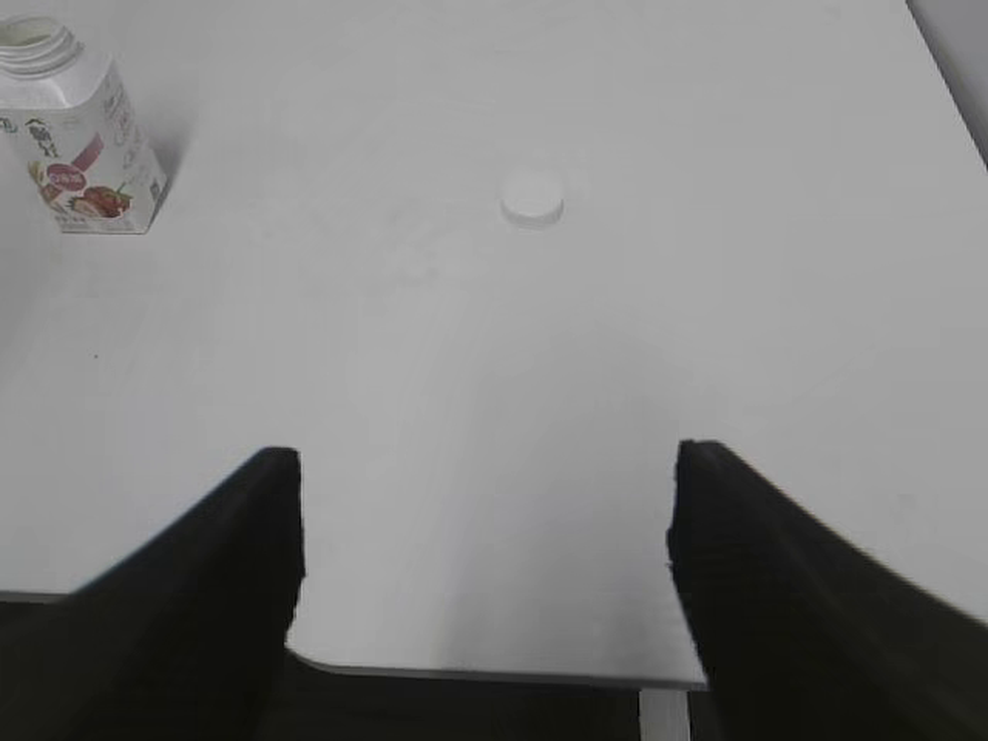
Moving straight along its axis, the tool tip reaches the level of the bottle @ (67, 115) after 323 millimeters.
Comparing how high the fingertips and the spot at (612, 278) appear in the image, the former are lower.
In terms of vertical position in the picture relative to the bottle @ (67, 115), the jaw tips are further down.
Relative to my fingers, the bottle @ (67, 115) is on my left.
